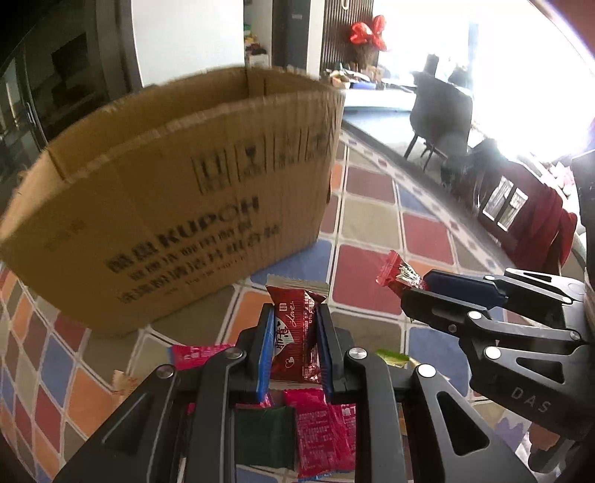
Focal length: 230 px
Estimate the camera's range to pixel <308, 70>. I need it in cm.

Roughly 196.9 centimeters.

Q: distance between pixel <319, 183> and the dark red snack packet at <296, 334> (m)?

About 0.101 meters, straight-line.

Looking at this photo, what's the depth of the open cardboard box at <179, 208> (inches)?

The camera is 4.2 inches from the open cardboard box at <179, 208>.

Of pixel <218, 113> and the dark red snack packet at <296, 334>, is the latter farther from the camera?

yes

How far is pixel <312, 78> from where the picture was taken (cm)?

The depth is 12.2 centimeters.

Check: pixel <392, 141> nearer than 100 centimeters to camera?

no

